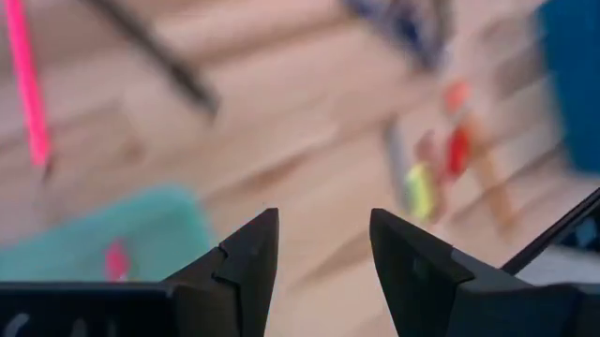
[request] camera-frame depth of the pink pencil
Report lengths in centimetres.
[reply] 20.0 cm.
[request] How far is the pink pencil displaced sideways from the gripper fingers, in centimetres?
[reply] 18.8 cm to the left.
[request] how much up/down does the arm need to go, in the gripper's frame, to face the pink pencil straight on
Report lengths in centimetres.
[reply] 1.8 cm up.
